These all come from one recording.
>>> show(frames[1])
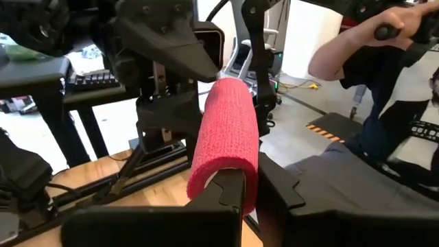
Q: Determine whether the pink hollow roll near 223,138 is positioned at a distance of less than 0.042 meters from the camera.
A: no
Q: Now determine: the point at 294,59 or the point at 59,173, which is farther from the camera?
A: point at 294,59
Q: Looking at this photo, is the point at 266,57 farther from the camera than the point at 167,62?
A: yes
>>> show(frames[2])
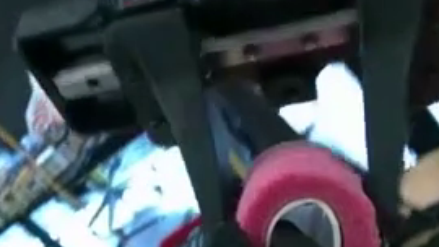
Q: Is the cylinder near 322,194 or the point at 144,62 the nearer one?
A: cylinder near 322,194
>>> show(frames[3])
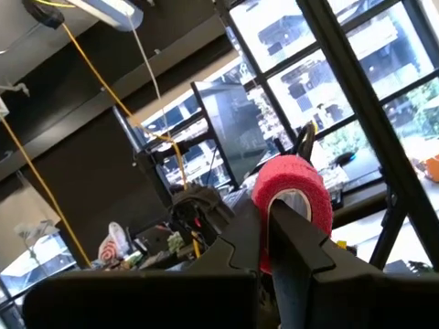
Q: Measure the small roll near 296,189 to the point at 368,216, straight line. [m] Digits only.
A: 0.896
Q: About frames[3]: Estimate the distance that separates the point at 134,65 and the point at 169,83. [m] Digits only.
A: 0.432
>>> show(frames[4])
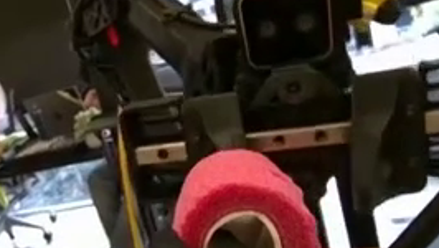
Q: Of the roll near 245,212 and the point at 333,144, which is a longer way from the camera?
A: point at 333,144
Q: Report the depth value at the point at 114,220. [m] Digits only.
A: 2.652
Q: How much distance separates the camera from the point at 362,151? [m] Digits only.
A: 0.257
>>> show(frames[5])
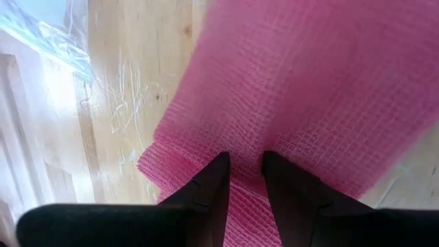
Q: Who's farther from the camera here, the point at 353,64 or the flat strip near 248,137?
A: flat strip near 248,137
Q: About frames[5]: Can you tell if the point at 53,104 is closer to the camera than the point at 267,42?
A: no
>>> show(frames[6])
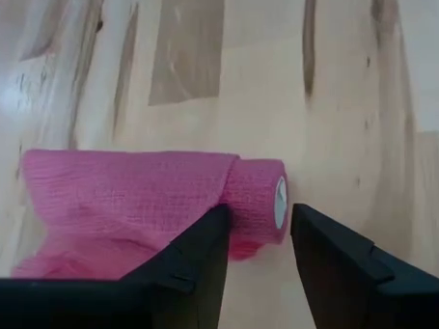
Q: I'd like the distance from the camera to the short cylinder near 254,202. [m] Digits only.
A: 0.108
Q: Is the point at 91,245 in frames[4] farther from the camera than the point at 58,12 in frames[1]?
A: yes
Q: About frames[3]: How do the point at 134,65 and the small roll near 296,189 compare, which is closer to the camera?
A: small roll near 296,189
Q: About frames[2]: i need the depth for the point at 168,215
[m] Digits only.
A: 3.212
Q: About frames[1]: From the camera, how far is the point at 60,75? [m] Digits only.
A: 0.701
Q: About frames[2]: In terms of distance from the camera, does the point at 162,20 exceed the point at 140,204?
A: no
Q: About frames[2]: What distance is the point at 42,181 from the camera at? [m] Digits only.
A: 2.246
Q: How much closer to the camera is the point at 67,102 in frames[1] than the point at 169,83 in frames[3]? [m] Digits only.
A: 2.545
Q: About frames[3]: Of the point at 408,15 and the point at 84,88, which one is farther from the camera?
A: point at 84,88
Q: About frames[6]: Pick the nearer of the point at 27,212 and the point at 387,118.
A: point at 387,118
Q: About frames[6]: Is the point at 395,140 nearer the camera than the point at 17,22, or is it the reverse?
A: point at 395,140
